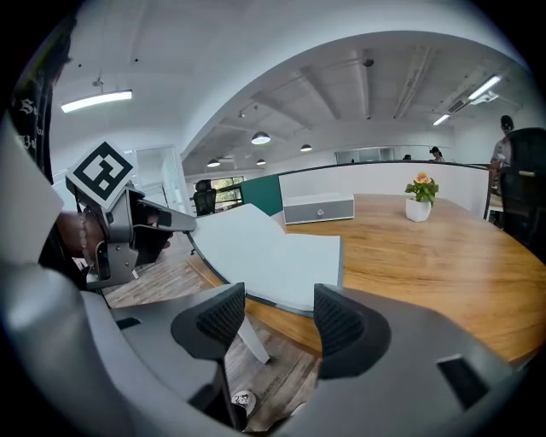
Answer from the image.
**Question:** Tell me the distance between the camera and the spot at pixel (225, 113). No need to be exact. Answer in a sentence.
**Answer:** From where the picture was taken, the spot at pixel (225, 113) is about 1.6 m away.

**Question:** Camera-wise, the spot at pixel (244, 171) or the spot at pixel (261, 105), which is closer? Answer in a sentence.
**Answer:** In this photo, of the spot at pixel (244, 171) and the spot at pixel (261, 105), the one closer to the camera is the spot at pixel (261, 105).

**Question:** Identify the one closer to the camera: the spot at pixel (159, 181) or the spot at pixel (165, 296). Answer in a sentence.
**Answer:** Of the spot at pixel (165, 296) and the spot at pixel (159, 181), the one nearer the lens is the spot at pixel (165, 296).

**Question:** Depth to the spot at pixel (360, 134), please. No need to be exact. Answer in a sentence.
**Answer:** The spot at pixel (360, 134) sits 3.9 m from the camera.

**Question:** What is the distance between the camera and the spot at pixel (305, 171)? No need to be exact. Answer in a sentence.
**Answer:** From the lens, the spot at pixel (305, 171) is about 1.0 m away.

